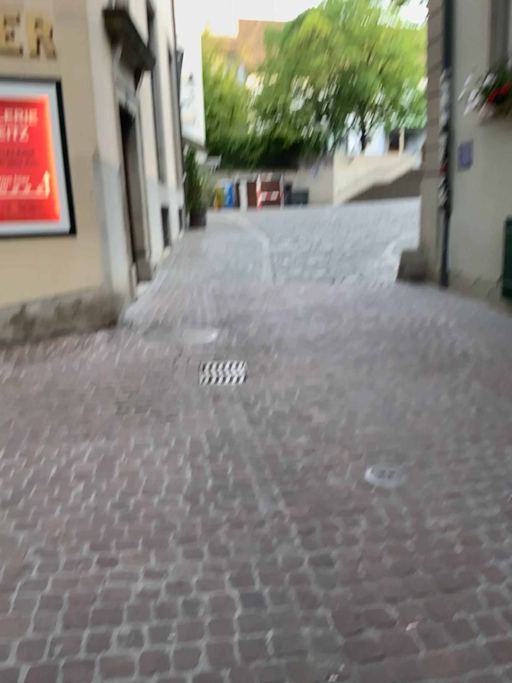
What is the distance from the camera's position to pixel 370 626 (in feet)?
6.27

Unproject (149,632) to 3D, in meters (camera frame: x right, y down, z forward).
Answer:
(-0.35, 0.96, 1.88)

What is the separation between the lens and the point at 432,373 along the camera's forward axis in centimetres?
428

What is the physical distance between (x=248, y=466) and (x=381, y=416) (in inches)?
40.4

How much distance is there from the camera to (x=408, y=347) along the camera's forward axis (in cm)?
493

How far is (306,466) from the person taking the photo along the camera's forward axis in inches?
118

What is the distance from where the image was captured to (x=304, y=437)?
10.9 ft

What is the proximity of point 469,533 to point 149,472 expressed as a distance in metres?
1.54

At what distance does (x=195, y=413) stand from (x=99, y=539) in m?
1.43

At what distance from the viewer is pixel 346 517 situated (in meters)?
2.52

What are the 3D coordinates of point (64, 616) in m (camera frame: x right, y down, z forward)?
(-0.65, 0.94, 1.94)

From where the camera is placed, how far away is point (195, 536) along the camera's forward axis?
7.84 feet

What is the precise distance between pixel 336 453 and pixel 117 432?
130 centimetres

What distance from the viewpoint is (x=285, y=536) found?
240 centimetres

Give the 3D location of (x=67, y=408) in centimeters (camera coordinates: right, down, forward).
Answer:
(-127, 46, 381)

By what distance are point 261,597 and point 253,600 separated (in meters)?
0.03

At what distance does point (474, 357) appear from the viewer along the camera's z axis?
459cm

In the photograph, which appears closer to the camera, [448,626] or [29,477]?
[448,626]

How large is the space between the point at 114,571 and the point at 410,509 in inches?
51.0
